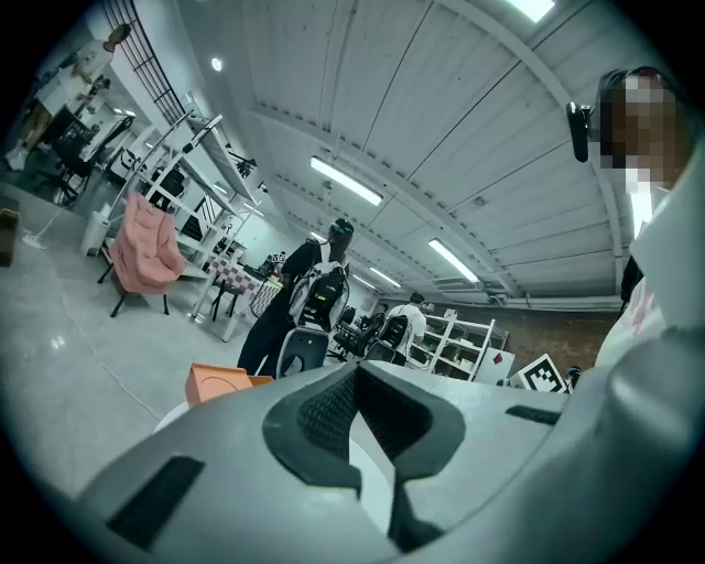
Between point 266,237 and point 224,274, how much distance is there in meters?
3.611

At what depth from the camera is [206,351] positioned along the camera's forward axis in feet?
3.915

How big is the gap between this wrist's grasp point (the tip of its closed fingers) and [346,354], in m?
3.303

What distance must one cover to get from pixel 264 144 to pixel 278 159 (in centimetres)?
43.5

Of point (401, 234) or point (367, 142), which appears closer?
point (367, 142)

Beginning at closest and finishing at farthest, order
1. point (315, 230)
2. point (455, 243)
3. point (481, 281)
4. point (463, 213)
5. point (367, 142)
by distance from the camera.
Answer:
point (367, 142) < point (463, 213) < point (455, 243) < point (481, 281) < point (315, 230)

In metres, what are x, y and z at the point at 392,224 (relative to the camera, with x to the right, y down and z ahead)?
(0.793, -1.177, 3.353)

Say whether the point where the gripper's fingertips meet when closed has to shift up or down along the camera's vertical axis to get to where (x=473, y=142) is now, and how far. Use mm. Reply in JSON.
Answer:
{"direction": "up", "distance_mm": 1453}

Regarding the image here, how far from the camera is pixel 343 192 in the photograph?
3183 mm

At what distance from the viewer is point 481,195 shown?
1676mm

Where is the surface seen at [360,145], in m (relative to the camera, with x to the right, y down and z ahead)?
(0.083, -1.870, 1.955)

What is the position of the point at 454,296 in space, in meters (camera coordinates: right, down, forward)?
(2.723, 0.457, 4.167)

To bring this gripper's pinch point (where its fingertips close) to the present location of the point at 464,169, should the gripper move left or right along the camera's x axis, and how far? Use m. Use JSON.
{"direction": "right", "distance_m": 1.261}

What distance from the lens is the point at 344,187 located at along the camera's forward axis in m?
3.048

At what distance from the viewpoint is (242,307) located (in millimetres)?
1559

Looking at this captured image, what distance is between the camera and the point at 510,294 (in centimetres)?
271.6

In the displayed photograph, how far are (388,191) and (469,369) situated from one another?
343.1 centimetres

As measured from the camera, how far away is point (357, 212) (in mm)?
3622

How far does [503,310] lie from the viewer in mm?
2972

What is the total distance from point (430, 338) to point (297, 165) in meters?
5.190

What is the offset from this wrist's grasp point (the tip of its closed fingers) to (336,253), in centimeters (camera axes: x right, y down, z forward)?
(-13.7, -24.1, 106.0)

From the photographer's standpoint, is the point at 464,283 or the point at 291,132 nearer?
the point at 291,132

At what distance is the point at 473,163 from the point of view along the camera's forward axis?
1394mm

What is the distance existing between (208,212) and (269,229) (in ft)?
8.674

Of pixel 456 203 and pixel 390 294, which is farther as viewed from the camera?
pixel 390 294

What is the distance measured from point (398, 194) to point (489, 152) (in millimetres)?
1486

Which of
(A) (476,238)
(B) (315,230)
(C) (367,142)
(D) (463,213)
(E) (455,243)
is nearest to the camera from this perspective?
(C) (367,142)
